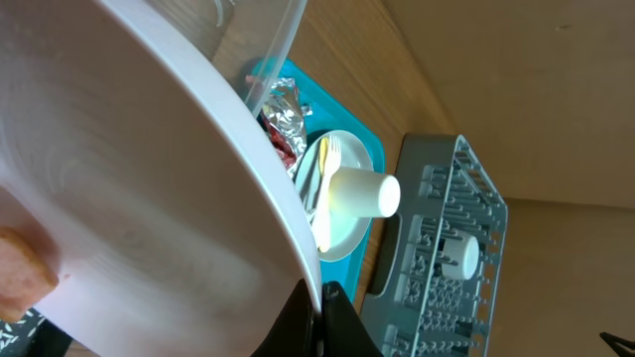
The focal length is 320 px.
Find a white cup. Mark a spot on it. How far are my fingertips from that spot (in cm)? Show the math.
Where the fingertips would meet: pixel (315, 293), depth ≈ 9.5 cm
White cup: pixel (364, 191), depth ≈ 43.0 cm
Ahead = object depth − fingertip depth = 43.0 − 9.5 = 33.5 cm
Right of the fingertips ≈ 6.2 cm
Down from the fingertips ≈ -1.7 cm
Total distance = √(ahead² + right² + down²) = √(33.5² + 6.2² + (-1.7)²) = 34.1 cm
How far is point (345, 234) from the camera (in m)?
0.499
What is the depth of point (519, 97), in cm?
66.8
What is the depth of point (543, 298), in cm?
100.9
